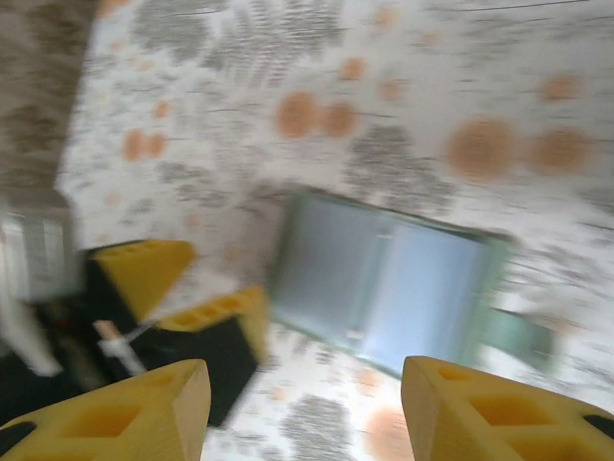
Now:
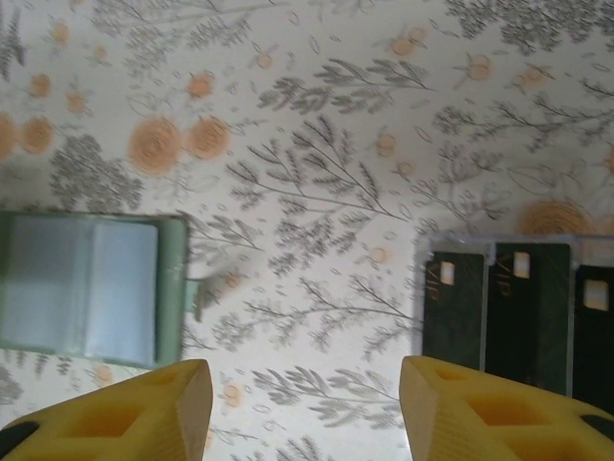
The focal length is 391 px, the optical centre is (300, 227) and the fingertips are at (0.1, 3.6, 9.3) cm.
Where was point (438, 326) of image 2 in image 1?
out of view
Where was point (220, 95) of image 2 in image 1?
[588, 101]
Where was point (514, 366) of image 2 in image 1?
out of view
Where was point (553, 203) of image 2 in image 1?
out of view
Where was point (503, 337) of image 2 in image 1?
out of view
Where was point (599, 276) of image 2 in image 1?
out of view
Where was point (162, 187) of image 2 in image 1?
[482, 197]
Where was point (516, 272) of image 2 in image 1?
out of view
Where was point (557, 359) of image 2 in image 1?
out of view
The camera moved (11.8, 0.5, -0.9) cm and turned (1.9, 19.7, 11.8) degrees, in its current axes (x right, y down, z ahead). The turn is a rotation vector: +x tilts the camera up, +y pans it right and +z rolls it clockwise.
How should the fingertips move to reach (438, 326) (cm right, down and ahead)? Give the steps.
In image 1: out of view, so can't triangulate
Depth by eye ≈ 20.6 cm
Right of the camera = (x - centre x) · depth / focal length = (438 - 300) · 20.6 / 391 = 7.3 cm
Down from the camera = (y - centre y) · depth / focal length = (326 - 227) · 20.6 / 391 = 5.2 cm
From the fingertips = (right, down, depth) - fingertips = (7.3, 5.2, 20.6) - (0.1, 3.6, 9.3) = (7.2, 1.6, 11.3) cm
Would closing now pinch that exact spot? no
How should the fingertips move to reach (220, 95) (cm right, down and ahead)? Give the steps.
In image 1: (588, 101)
Lens distortion: small
Without the rotation = (588, 101) rotated by (-1.9, -19.7, -11.8) degrees = (392, 98)
Shift in x = 392 - 220 = 172 px
Pixels from centre = 392 - 300 = 92 px
Depth = (focal length · move right - pixels from centre · move ahead) / shift = (391 · 11.8 - 92 · (-0.9)) / 172 = (4613.8 - (-82.8)) / 172 = 4696.6 / 172 = 27.3 cm
Right of the camera = (x - centre x) · depth / focal length = (220 - 300) · 27.3 / 391 = -5.6 cm
Down from the camera = (y - centre y) · depth / focal length = (95 - 227) · 27.3 / 391 = -9.2 cm
From the fingertips = (right, down, depth) - fingertips = (-5.6, -9.2, 27.3) - (0.1, 3.6, 9.3) = (-5.7, -12.8, 18.0) cm
Would closing now pinch that exact spot? no
